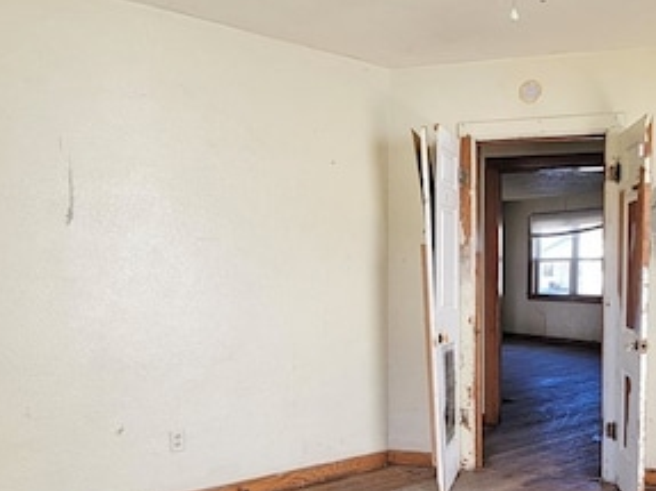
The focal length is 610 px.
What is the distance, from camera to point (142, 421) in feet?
10.9

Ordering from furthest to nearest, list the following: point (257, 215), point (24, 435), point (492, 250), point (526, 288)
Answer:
point (526, 288) > point (492, 250) > point (257, 215) > point (24, 435)

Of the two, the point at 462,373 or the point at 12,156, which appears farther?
the point at 462,373

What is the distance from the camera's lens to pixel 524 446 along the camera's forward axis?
4.14 metres

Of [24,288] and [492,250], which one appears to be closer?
[24,288]

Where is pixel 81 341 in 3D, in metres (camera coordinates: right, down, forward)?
(-1.13, 0.48, 3.21)

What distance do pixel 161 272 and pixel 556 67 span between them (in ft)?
8.33

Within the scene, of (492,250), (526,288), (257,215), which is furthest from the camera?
(526,288)

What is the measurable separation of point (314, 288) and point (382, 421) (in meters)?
1.01

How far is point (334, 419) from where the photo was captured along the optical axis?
3830mm

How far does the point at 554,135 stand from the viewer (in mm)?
3616

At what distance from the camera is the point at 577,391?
232 inches

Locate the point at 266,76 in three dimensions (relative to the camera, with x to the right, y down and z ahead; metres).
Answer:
(-0.30, -0.94, 3.72)

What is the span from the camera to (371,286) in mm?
4007

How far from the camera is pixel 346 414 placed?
152 inches

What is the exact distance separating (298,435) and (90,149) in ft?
6.17

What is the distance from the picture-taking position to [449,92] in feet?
12.9

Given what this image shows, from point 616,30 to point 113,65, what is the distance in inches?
102

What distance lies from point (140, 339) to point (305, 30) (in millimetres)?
1864

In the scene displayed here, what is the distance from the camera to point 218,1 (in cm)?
330

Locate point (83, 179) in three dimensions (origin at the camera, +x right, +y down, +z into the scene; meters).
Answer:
(-1.10, -0.29, 3.26)

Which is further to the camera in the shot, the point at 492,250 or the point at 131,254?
the point at 492,250

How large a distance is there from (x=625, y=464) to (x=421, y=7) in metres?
2.69
